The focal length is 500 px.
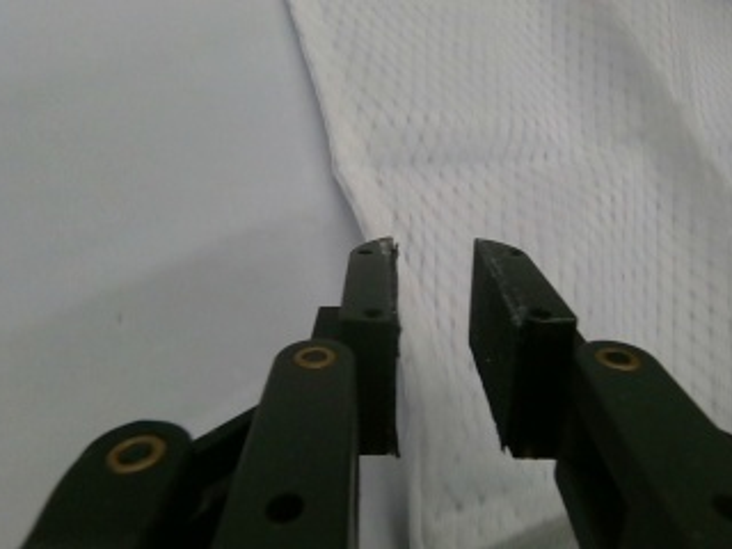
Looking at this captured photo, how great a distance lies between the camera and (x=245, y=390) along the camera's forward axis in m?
0.127

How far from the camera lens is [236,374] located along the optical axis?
0.419 ft

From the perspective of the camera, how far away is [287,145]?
0.155 m

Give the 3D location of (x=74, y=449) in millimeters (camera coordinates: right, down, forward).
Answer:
(-65, 39, 113)

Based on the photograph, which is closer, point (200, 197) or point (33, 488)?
point (33, 488)

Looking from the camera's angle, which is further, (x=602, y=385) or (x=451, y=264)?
(x=451, y=264)

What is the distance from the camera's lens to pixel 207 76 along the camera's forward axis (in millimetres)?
157

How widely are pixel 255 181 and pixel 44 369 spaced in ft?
0.235

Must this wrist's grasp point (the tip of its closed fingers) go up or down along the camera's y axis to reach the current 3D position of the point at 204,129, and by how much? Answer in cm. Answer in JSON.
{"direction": "up", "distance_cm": 4.5}

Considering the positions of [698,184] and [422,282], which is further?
[698,184]

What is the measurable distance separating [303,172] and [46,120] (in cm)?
7.1

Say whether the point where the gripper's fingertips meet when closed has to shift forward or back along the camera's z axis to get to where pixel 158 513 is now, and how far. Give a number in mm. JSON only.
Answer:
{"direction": "back", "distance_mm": 60}

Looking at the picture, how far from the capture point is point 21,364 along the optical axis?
11.6 centimetres

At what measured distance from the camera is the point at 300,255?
0.143 m

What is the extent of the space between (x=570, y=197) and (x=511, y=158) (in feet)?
0.087

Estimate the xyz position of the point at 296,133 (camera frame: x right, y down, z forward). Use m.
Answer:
(-0.022, -0.044, 0.158)

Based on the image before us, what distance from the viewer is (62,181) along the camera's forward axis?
13.3 cm

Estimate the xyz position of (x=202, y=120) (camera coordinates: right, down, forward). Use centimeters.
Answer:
(-4.9, -4.7, 15.1)

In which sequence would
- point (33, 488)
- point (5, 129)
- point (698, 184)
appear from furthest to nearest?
point (698, 184), point (5, 129), point (33, 488)

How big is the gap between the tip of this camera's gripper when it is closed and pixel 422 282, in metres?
0.038

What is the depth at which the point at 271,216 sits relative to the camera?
0.145 metres

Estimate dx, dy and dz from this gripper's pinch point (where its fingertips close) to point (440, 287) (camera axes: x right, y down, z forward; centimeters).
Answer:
(0.9, 0.2, 4.0)

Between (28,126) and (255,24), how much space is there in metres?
0.077

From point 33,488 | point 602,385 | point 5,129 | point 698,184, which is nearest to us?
point 602,385

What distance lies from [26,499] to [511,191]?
6.31 inches

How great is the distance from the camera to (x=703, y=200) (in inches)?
7.83
